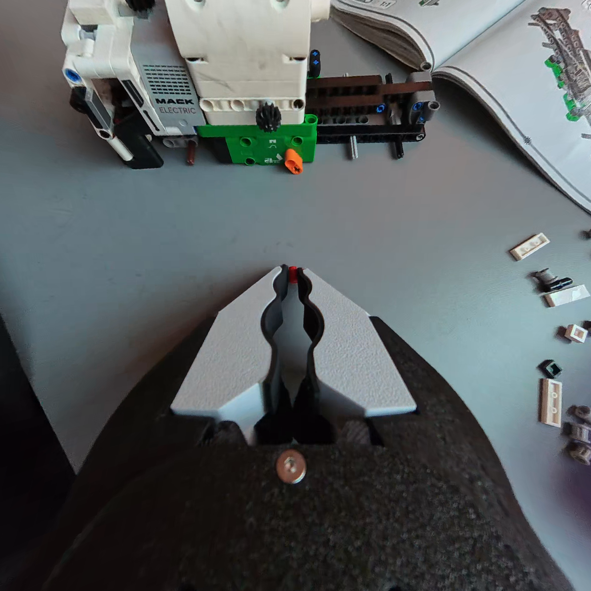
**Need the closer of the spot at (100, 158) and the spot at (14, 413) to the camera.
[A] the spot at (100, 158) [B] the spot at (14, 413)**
B

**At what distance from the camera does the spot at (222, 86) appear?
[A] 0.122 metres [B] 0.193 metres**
A

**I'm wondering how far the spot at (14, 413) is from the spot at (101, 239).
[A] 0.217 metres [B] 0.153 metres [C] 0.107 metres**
C

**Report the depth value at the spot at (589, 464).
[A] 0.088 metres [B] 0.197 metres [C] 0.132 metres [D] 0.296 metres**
C

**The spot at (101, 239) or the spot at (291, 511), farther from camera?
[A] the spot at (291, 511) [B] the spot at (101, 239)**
B

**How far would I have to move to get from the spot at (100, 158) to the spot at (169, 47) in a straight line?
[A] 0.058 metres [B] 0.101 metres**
B

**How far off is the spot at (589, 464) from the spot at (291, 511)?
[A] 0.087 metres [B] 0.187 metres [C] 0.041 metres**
B

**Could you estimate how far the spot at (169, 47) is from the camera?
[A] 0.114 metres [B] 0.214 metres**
A

